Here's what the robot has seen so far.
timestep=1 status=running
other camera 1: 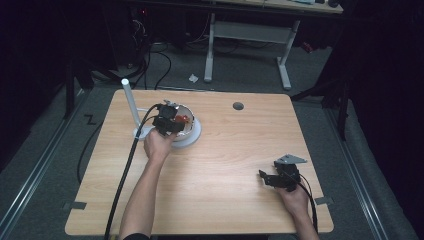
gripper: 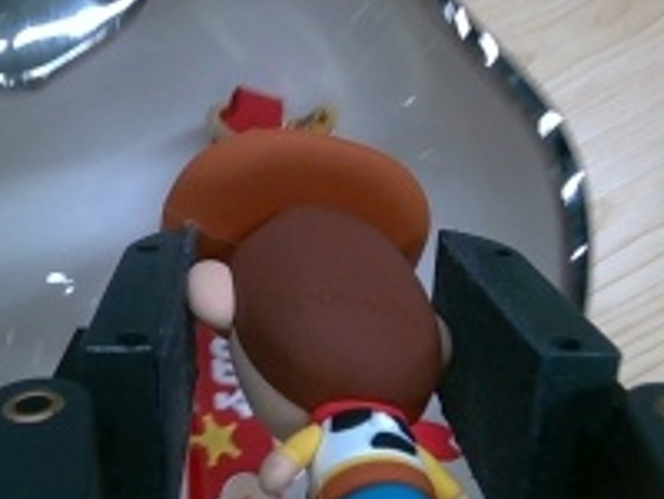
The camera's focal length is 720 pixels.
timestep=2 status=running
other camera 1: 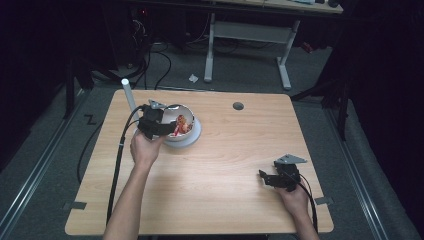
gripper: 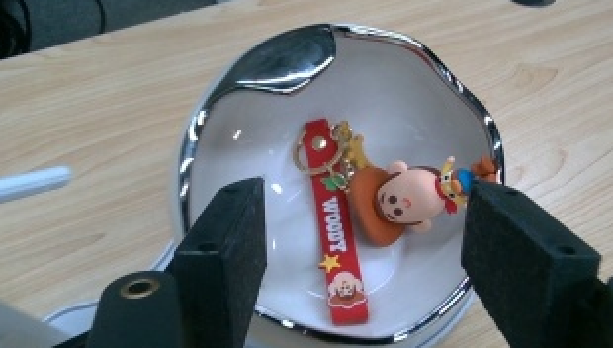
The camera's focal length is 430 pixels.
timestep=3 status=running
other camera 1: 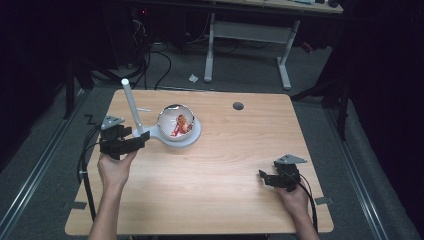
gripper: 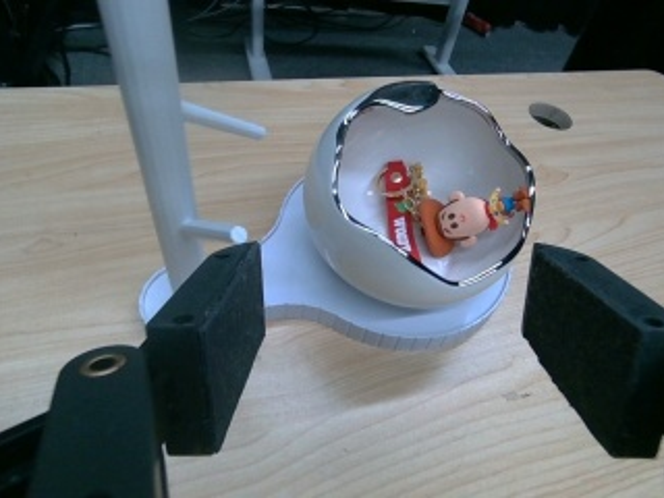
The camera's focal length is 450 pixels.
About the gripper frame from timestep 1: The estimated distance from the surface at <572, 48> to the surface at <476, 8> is 0.035 metres.
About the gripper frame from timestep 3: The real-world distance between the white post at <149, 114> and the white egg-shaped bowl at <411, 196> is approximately 0.186 metres.
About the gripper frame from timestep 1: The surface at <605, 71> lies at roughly 0.251 metres from the camera.
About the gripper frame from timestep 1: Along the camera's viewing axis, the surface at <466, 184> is 0.138 metres out.
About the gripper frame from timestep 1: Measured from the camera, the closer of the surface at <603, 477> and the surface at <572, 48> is the surface at <603, 477>.
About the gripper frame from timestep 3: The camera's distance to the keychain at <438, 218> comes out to 0.291 metres.
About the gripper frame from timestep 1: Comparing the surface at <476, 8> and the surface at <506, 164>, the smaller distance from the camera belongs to the surface at <506, 164>.
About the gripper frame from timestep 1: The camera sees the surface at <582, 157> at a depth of 0.235 metres.
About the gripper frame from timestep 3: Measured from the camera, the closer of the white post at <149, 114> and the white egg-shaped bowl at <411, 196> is the white post.
